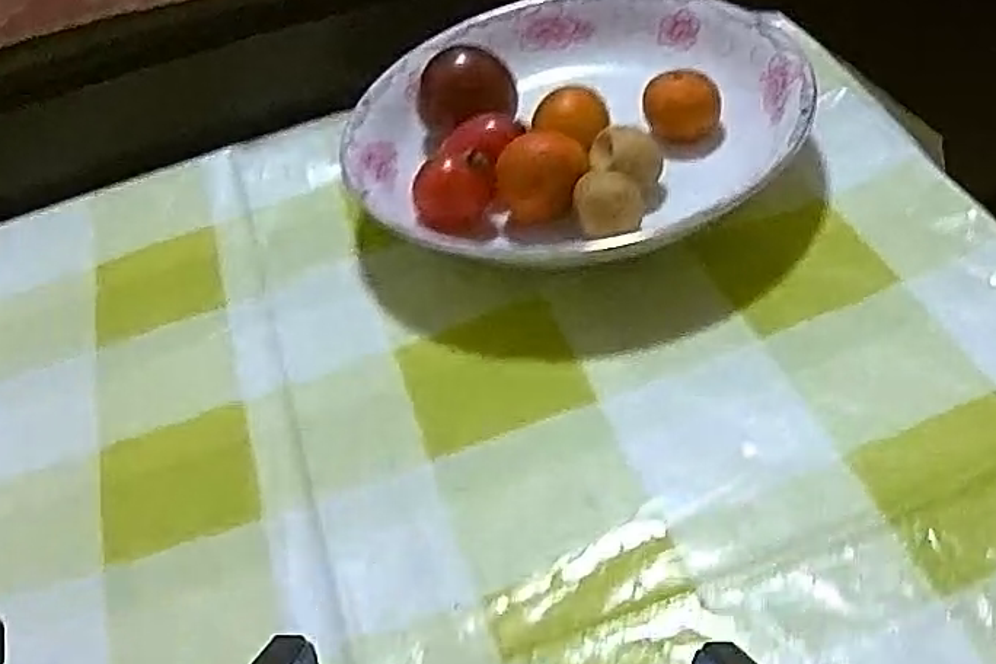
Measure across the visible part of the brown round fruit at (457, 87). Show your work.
Real size ≈ 3.9 cm
Endpoints: (417, 100), (509, 71)
Size in the image = sqrt((509 - 417)^2 + (100 - 71)^2) = 96 px
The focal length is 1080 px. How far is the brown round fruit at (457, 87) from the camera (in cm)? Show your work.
Distance from the camera = focal length * real size / size in the image = 1080 * 3.9 / 96 = 43.9 cm
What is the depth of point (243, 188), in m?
0.458
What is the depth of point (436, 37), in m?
0.456
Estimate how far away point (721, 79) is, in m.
0.429
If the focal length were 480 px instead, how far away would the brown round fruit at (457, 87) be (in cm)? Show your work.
Distance from the camera = focal length * real size / size in the image = 480 * 3.9 / 96 = 19.5 cm
